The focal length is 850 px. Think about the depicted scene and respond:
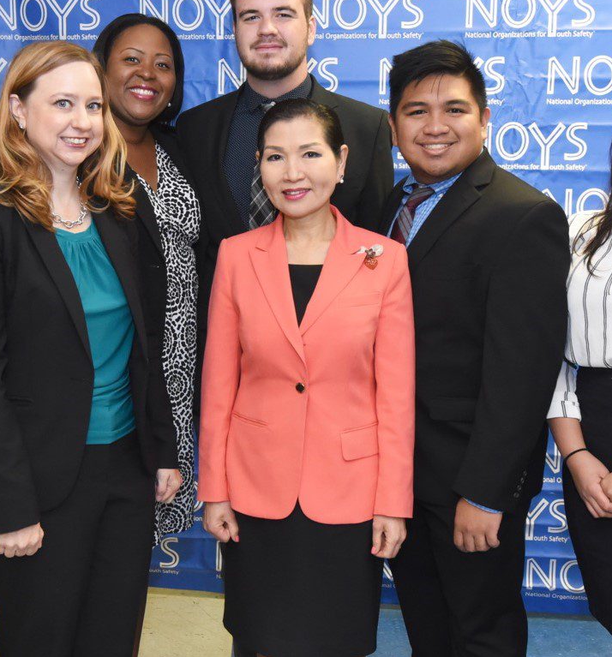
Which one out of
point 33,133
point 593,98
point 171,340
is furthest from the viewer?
point 593,98

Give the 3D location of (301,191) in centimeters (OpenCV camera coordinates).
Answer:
(-1, -33, 204)

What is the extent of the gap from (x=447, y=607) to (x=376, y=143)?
1379 mm

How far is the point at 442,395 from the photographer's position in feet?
6.85

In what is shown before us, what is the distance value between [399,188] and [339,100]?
46 centimetres

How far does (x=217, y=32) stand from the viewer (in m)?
3.49

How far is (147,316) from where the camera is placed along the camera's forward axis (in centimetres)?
218

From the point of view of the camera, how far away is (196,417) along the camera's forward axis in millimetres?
2651

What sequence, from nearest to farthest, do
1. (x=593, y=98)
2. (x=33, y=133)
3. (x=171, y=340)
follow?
(x=33, y=133), (x=171, y=340), (x=593, y=98)

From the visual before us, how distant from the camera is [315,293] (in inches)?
79.1

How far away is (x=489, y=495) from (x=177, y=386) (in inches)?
36.6

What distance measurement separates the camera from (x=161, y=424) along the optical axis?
208 cm

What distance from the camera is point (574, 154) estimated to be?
342 centimetres

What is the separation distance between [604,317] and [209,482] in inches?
40.3

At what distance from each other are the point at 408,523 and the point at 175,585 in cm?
187

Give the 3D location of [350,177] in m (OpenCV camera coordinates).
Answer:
(0.13, -0.45, 2.56)

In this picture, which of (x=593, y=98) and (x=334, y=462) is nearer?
(x=334, y=462)

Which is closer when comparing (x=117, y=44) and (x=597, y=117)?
(x=117, y=44)

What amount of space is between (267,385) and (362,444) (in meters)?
0.26

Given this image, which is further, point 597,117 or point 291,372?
point 597,117

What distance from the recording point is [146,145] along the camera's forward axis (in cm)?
263

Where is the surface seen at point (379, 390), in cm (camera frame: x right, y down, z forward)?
(18, 15, 204)

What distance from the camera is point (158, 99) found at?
2596 millimetres
